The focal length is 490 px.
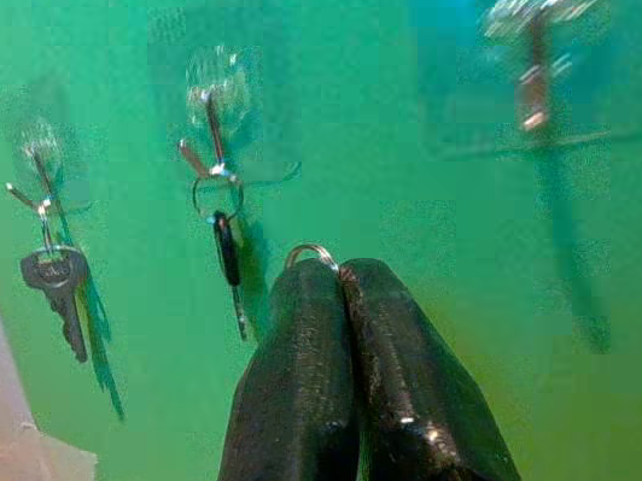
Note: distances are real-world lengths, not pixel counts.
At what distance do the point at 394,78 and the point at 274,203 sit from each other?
0.167 ft

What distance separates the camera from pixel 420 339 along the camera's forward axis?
0.233ft

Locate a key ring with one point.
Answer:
(311, 252)

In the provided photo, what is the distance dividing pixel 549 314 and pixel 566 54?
0.056 m

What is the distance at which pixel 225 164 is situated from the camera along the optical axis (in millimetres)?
155

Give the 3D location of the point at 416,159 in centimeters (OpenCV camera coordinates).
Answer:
(2.3, -2.0, 12.2)

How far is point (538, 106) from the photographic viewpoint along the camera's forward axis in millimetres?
105

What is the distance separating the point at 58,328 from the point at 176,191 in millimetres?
124

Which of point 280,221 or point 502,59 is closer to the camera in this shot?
point 502,59

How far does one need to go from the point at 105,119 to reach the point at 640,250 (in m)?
0.173

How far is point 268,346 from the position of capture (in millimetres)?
71

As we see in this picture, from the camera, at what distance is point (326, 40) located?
127 mm

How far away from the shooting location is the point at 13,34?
0.651 feet

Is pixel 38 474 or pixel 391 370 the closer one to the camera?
pixel 391 370

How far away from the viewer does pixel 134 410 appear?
0.221m

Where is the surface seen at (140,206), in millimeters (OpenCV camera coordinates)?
(-68, -13, 183)

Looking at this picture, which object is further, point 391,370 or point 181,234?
point 181,234

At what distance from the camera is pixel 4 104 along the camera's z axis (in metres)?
0.216
